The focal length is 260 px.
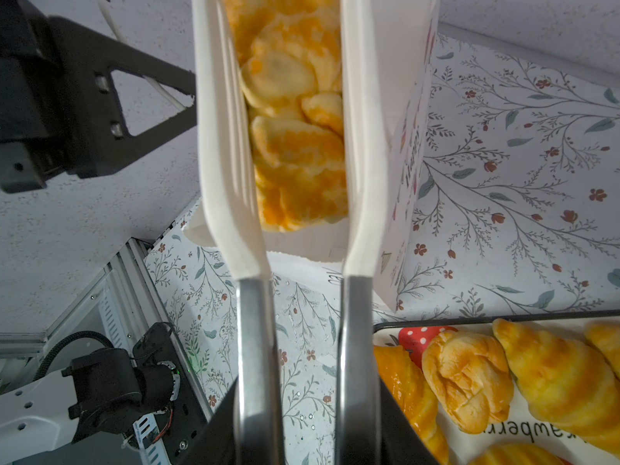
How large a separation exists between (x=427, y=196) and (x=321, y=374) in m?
0.286

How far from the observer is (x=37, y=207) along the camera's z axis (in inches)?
17.41

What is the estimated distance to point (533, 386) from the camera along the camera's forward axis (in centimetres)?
25.6

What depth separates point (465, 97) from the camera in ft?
1.369

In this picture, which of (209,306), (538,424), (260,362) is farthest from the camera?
(209,306)

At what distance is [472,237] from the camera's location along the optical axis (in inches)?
13.85

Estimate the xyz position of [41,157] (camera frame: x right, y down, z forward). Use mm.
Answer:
(-115, -30, 109)

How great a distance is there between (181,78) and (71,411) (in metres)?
0.346

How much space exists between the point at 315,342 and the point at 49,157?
343mm

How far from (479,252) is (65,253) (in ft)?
2.396

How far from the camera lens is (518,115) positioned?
1.246 ft

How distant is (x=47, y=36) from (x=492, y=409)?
405mm

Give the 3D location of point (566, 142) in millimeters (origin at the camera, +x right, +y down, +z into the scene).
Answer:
(346, -114, 348)

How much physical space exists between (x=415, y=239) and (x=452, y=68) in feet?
0.973

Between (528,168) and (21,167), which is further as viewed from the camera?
(528,168)

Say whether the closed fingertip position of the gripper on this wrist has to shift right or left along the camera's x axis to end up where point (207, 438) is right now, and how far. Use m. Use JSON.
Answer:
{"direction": "left", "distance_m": 0.021}

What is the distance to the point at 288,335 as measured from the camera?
0.396m

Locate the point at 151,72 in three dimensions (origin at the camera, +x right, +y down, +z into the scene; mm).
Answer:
(-88, -83, 142)

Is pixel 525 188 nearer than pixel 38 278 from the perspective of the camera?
Yes

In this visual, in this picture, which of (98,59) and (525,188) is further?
(525,188)

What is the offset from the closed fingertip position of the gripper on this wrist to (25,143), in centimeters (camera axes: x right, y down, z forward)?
(-11.5, -8.3, 1.0)

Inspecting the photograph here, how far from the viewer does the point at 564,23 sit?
1.222 feet

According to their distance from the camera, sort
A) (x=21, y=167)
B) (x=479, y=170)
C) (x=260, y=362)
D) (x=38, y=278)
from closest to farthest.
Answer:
(x=260, y=362), (x=21, y=167), (x=479, y=170), (x=38, y=278)

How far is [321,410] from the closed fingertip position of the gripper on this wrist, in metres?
0.308

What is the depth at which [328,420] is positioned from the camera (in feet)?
1.128

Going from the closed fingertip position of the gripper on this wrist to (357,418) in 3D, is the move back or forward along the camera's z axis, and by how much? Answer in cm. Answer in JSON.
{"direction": "back", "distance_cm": 3.7}

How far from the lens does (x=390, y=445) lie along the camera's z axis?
0.057 meters
